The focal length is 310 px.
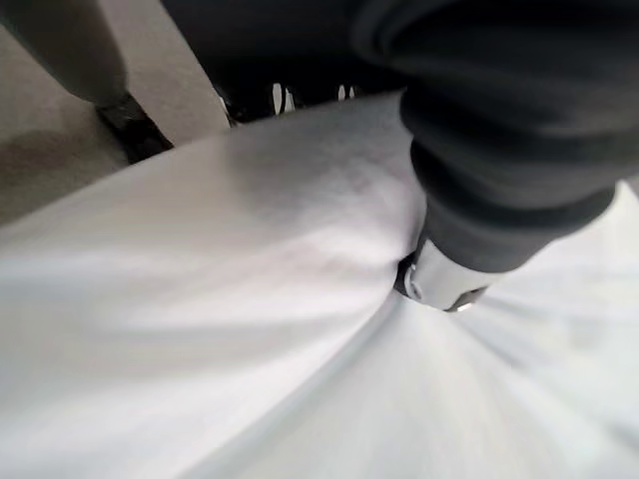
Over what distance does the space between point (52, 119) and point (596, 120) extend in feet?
2.432

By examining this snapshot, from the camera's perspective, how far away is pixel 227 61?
16.4cm

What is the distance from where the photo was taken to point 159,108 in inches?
22.98

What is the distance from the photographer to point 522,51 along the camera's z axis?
63mm

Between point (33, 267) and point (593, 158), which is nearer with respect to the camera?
point (593, 158)

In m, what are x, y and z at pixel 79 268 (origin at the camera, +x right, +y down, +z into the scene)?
(-0.089, 0.004, 0.113)

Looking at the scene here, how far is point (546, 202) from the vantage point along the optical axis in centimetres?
8.9

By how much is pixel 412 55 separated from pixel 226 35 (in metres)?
0.110

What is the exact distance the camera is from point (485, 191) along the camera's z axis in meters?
0.074

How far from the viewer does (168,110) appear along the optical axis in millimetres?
587

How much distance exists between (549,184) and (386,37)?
58mm

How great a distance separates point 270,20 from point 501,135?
11.5cm

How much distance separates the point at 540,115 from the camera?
0.228 ft

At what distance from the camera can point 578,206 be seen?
9.7 centimetres

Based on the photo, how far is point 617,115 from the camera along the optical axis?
0.067 m

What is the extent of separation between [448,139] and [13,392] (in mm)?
146

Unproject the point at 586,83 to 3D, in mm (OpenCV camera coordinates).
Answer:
(51, -34, 61)

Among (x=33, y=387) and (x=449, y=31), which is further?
(x=33, y=387)

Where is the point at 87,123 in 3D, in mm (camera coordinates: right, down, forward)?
(-429, -241, 562)

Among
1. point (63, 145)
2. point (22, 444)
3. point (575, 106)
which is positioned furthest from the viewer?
point (63, 145)

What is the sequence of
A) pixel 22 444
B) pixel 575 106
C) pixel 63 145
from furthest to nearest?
pixel 63 145, pixel 22 444, pixel 575 106

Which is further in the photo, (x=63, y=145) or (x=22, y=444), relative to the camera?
(x=63, y=145)
